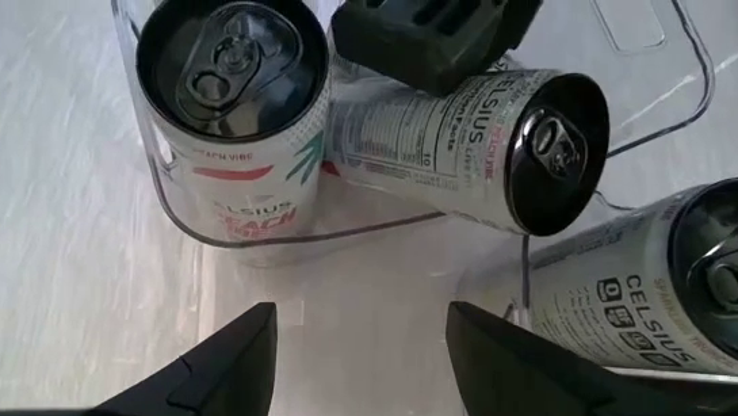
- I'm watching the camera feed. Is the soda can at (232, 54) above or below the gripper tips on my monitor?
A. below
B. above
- B. above
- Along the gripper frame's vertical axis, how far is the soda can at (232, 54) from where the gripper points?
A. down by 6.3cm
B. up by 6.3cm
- B. up by 6.3cm
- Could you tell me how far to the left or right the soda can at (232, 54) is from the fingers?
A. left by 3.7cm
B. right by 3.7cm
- A. left by 3.7cm
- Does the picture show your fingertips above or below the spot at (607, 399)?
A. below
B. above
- B. above
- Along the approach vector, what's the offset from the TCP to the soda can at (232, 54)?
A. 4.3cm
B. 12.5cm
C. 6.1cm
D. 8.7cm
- A. 4.3cm
